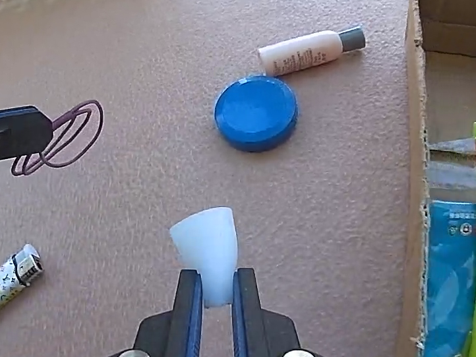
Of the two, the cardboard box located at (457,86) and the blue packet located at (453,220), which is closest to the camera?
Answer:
the blue packet
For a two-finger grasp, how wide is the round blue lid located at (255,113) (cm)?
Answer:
approx. 5.0 cm
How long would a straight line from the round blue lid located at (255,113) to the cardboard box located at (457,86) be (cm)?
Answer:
approx. 13.0 cm
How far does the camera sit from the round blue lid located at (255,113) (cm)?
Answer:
approx. 23.7 cm
